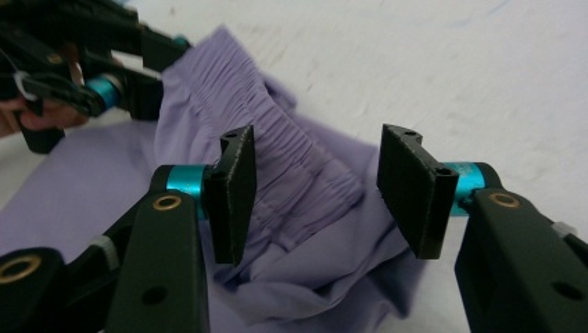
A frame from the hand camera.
Of the surface at (140, 212) and the surface at (447, 140), the camera is closer to the surface at (140, 212).
The surface at (315, 185) appears at a camera distance of 5.0 inches.
The surface at (570, 29) is at a depth of 6.1 inches.
As the crow flies, the surface at (474, 219) to the surface at (463, 264) is 0.5 inches.
The distance from the camera to the surface at (463, 264) comes out to 2.9 inches.
The surface at (251, 242) is farther from the camera than the surface at (474, 219) by 2.3 inches.
